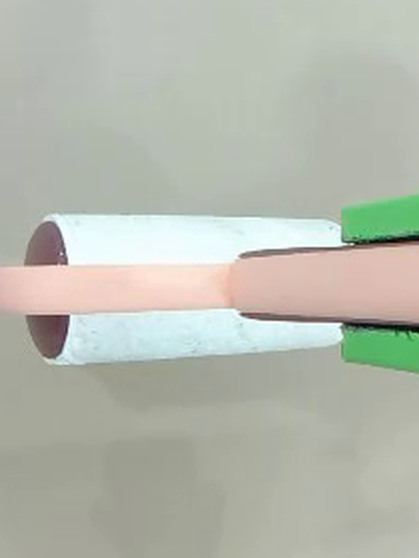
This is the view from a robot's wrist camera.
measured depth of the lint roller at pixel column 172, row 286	7 inches.
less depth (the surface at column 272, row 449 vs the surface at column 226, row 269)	The surface at column 226, row 269.
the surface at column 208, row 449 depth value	12 inches.
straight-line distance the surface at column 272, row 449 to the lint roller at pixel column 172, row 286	6 inches.
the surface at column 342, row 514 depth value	13 inches.
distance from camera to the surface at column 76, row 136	13 inches.
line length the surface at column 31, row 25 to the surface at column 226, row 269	8 inches.
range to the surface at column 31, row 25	13 inches.
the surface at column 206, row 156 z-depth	14 inches.
